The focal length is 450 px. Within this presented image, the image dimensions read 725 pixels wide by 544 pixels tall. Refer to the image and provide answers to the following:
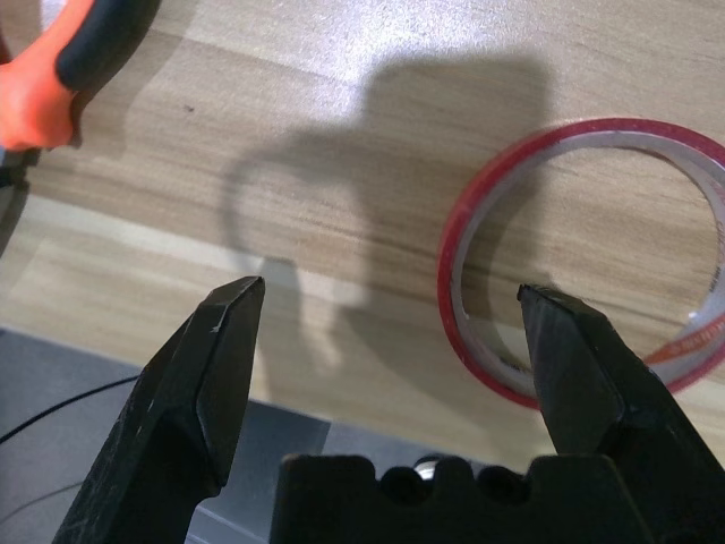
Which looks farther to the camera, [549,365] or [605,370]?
[549,365]

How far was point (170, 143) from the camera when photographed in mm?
140

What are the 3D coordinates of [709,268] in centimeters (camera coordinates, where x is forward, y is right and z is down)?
(13.6, 11.0, -0.1)

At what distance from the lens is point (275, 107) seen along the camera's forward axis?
0.134 metres

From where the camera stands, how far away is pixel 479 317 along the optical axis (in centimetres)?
14.7

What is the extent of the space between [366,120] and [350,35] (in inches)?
0.92

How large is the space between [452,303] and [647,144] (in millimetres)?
69

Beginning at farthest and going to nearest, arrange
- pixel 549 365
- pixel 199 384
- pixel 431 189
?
pixel 431 189 > pixel 549 365 > pixel 199 384

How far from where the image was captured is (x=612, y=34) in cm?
12.0

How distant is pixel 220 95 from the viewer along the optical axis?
135mm

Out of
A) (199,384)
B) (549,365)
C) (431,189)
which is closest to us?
(199,384)

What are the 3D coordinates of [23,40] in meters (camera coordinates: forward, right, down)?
(0.135, -0.100, -0.070)

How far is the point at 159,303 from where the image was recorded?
15.7 centimetres

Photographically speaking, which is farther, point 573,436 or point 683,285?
point 683,285

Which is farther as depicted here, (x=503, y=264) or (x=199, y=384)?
(x=503, y=264)

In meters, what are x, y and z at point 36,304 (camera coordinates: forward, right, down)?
(0.162, -0.115, 0.012)

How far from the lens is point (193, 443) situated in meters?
0.080

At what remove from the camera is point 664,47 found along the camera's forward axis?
0.393 feet

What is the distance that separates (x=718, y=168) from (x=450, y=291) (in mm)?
81

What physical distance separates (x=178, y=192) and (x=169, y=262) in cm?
2.4

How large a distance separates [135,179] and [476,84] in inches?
4.32

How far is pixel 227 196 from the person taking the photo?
0.470 ft

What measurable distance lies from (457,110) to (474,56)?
0.049 feet
